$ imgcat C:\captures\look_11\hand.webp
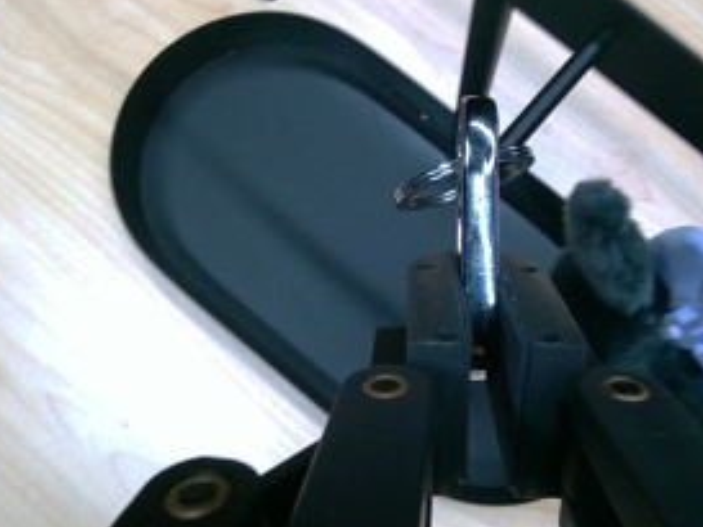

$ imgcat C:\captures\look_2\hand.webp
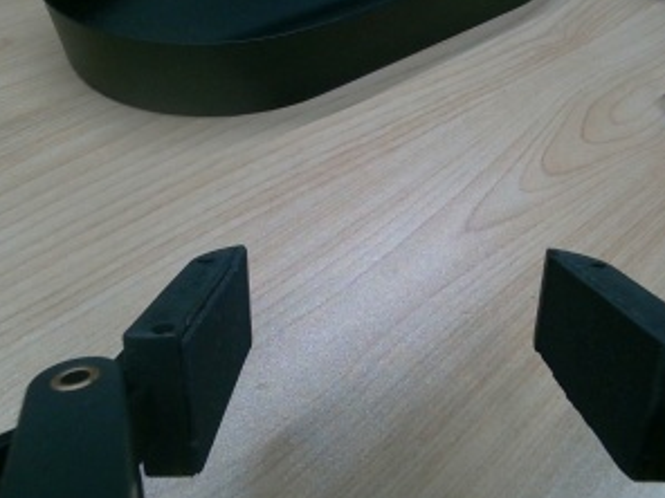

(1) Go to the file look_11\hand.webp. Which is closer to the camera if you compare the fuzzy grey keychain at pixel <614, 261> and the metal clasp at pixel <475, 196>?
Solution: metal clasp
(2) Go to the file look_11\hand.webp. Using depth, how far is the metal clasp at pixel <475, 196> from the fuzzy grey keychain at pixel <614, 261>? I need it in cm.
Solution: 6.2
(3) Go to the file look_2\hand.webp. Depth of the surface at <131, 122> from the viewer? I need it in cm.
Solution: 19.7
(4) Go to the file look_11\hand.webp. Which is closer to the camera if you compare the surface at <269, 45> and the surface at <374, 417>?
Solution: surface at <374, 417>
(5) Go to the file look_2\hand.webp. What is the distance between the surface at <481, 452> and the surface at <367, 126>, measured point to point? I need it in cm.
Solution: 13.0
